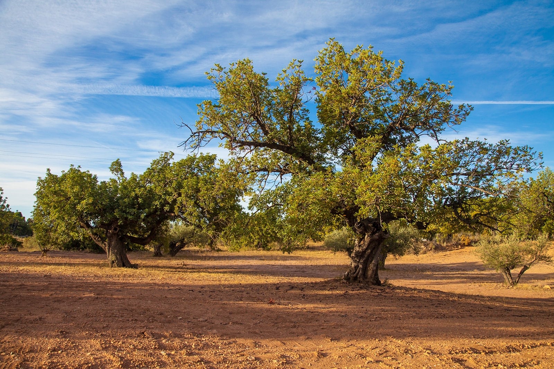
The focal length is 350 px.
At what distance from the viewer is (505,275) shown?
56.3 feet

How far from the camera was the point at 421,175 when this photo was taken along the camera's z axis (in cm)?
893

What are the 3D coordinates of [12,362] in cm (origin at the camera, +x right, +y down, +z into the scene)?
(-321, 216, 426)

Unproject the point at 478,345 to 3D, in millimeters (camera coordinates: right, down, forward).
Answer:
(3517, 2813, 6141)

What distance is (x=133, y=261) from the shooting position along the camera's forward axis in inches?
1024

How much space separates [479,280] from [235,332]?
19.0 m

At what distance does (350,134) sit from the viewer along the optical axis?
1288cm

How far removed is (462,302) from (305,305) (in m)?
5.36

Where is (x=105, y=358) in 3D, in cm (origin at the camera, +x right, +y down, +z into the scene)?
(-226, 228, 461)

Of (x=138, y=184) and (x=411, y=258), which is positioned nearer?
(x=138, y=184)

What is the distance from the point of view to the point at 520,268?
24734 mm

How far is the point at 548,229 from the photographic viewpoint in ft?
41.7

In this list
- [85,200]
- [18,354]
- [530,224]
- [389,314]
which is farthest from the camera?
[85,200]

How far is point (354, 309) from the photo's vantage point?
8906 mm

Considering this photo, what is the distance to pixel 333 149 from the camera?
12891mm

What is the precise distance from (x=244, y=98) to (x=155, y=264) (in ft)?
54.6

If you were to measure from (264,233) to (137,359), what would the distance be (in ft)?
28.6

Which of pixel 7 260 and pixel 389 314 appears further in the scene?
pixel 7 260

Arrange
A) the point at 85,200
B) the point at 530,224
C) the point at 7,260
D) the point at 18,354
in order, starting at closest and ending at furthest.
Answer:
the point at 18,354
the point at 530,224
the point at 85,200
the point at 7,260

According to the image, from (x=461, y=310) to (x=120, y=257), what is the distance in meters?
16.6

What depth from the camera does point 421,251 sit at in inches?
1612

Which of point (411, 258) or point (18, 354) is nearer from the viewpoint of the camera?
point (18, 354)

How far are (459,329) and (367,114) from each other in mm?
7340
